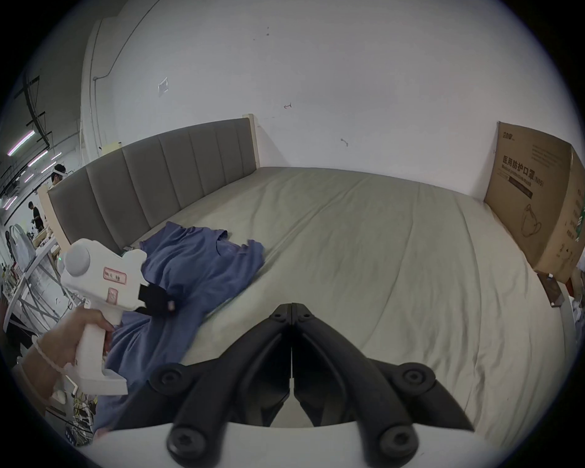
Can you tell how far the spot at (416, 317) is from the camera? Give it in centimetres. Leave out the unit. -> 22.8
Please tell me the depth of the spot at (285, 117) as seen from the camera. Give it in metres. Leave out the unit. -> 0.911
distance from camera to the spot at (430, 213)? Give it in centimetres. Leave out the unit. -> 49.5
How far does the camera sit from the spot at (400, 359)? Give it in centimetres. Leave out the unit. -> 17.9
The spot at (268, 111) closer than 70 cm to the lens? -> no
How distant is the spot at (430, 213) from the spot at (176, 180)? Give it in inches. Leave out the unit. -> 39.7
